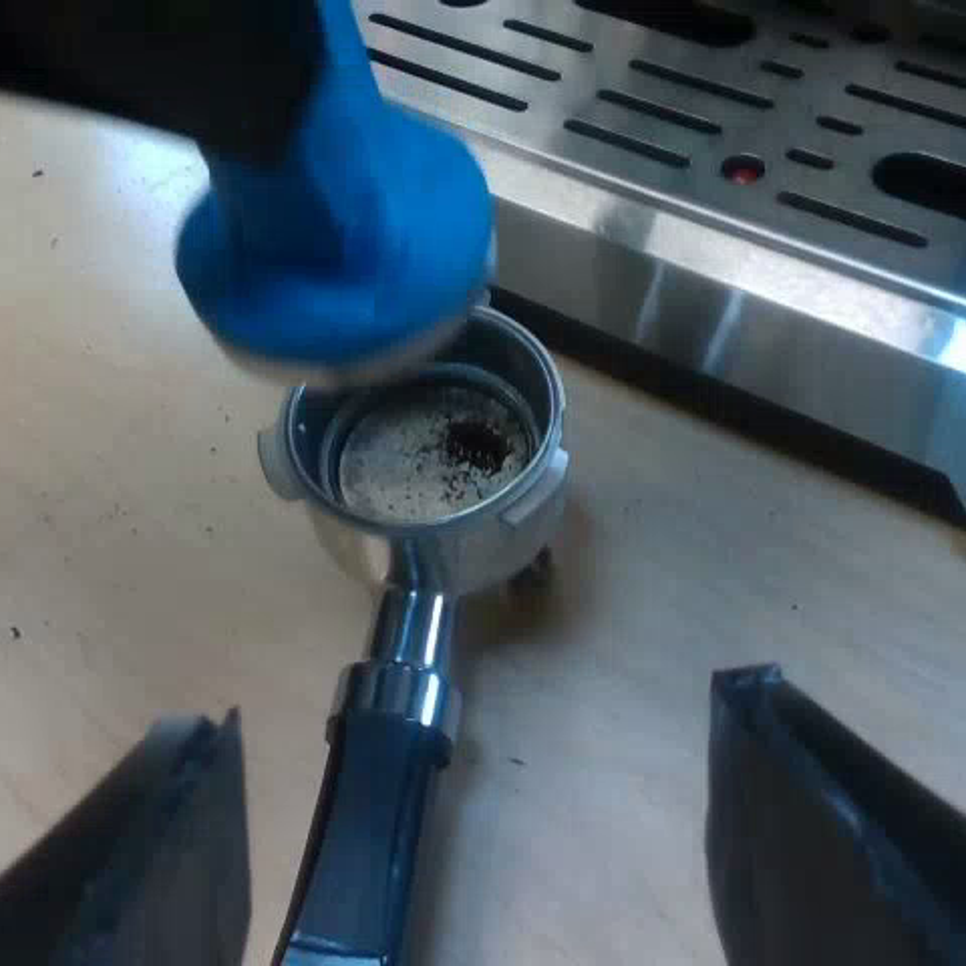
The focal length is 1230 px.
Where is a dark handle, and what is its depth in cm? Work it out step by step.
Location: (347, 916)
Opposite edges: (310, 833), (415, 859)
Size in pixels = √((415 - 310)² + (859 - 833)²) = 108 px
True size ≈ 2.1 cm
Distance = focal length × true size / size in pixels = 1230 × 2.1 / 108 = 23.9 cm
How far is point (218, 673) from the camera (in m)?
0.29
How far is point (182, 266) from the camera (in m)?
0.19
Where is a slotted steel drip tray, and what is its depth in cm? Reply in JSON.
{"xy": [818, 210], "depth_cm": 29.2}
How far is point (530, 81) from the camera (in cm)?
33.4
